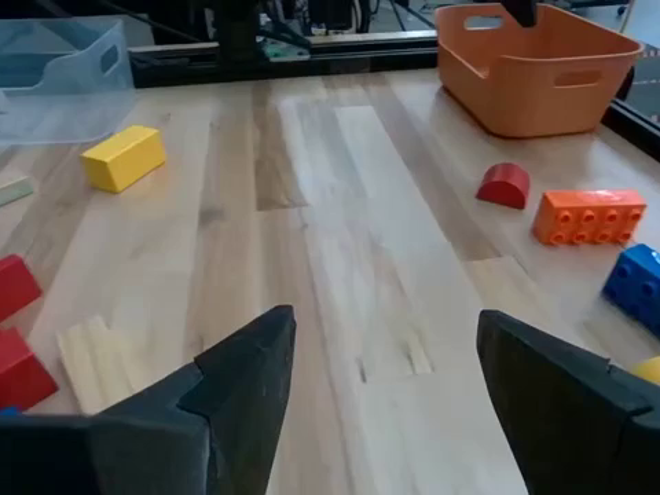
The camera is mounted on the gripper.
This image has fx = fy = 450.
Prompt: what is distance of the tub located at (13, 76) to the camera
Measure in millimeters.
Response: Approximately 523 millimeters.

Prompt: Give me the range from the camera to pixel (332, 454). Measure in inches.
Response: Approximately 7.8 inches.

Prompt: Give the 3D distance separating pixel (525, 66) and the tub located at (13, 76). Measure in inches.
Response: Approximately 21.7 inches.

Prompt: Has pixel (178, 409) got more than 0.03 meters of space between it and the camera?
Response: Yes.

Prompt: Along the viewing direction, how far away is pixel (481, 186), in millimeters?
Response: Approximately 345 millimeters.

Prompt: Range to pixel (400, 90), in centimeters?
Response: Approximately 53.3 centimeters.

